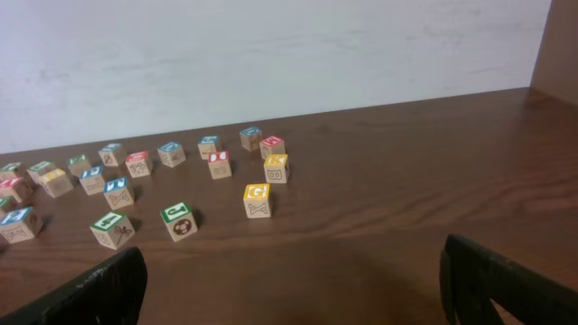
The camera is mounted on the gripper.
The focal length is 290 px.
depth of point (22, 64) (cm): 53.1
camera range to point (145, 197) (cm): 42.5
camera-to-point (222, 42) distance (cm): 53.7
